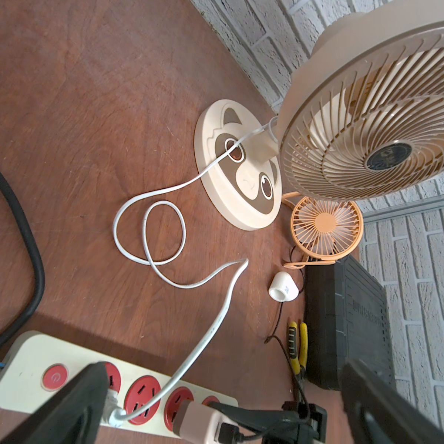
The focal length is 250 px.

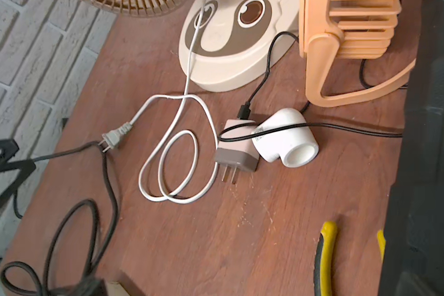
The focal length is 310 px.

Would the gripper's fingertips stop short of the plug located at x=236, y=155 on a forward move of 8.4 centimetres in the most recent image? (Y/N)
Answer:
Y
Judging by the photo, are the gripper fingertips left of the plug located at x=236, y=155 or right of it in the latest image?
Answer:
right
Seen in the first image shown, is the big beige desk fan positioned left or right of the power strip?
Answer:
right
